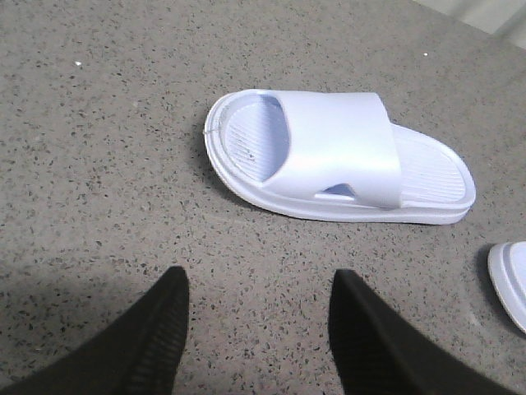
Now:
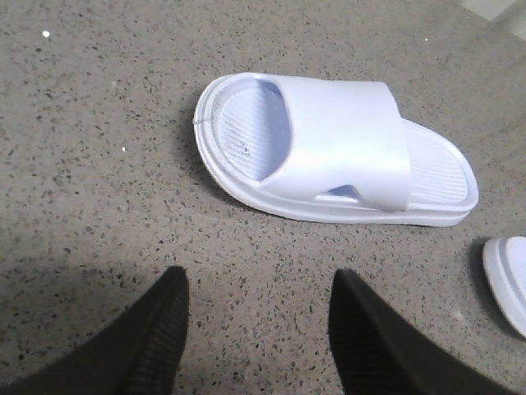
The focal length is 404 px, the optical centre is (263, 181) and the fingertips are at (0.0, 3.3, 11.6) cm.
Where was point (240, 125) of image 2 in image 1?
[245, 135]
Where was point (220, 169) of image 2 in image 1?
[227, 171]
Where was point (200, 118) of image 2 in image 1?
[209, 128]
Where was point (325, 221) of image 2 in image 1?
[326, 220]
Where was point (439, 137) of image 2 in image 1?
[435, 142]
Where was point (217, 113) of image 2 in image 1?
[224, 124]
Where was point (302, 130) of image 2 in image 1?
[299, 136]
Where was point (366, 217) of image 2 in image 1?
[366, 215]
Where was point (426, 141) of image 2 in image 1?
[424, 146]
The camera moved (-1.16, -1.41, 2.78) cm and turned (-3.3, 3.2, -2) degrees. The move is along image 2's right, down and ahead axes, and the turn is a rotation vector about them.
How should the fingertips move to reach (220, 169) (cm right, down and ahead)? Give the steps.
Same point in image 1: (227, 171)
Lens distortion: small
Without the rotation = (227, 171) rotated by (3.3, -3.2, 2) degrees = (205, 146)
Disparity in y = 146 - 169 = -23 px
Pixels from centre = 146 - 181 = -35 px
Depth = (focal length · move down - pixels from centre · move ahead) / disparity = (404 · (-1.41) - (-35) · 2.78) / (-23) = (-569.64 - (-97.3)) / (-23) = -472.34 / (-23) = 20.5 cm
Right of the camera = (x - centre x) · depth / focal length = (220 - 263) · 20.5 / 404 = -2.2 cm
Down from the camera = (y - centre y) · depth / focal length = (169 - 181) · 20.5 / 404 = -0.6 cm
Offset = (right, down, depth) - fingertips = (-2.2, -0.6, 20.5) - (0.0, 3.3, 11.6) = (-2.2, -3.9, 8.9) cm
Between the fingers? no
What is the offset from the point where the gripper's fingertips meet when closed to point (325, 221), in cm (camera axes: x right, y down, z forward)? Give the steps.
Same point in image 1: (326, 220)
Lens distortion: small
Without the rotation = (326, 220) rotated by (3.3, -3.2, 2) degrees = (302, 198)
Disparity in x = 302 - 325 = -23 px
Pixels from centre = 302 - 263 = 39 px
Depth = (focal length · move right - pixels from centre · move ahead) / disparity = (404 · (-1.16) - 39 · 2.78) / (-23) = (-468.64 - 108.42) / (-23) = -577.06 / (-23) = 25.1 cm
Right of the camera = (x - centre x) · depth / focal length = (325 - 263) · 25.1 / 404 = 3.9 cm
Down from the camera = (y - centre y) · depth / focal length = (221 - 181) · 25.1 / 404 = 2.5 cm
Offset = (right, down, depth) - fingertips = (3.9, 2.5, 25.1) - (0.0, 3.3, 11.6) = (3.9, -0.8, 13.5) cm
Between the fingers? no
